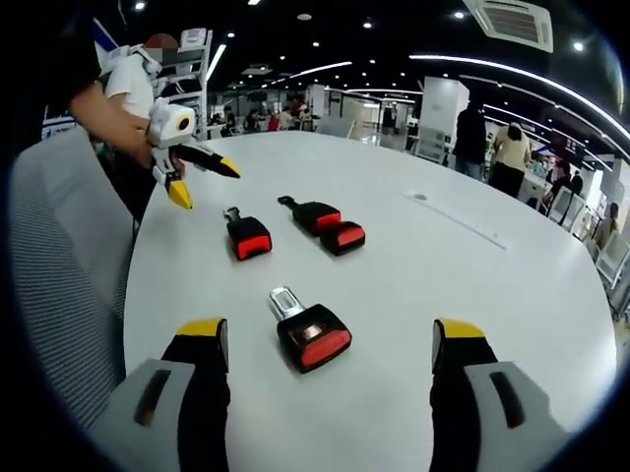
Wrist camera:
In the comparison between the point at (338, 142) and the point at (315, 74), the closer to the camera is the point at (338, 142).
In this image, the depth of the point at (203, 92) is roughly 1526 millimetres.
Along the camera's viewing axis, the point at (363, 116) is 5904 millimetres out.
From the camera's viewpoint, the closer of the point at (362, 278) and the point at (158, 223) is the point at (362, 278).
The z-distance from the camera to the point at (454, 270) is 266 millimetres.
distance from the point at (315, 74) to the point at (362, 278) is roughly 7373 millimetres
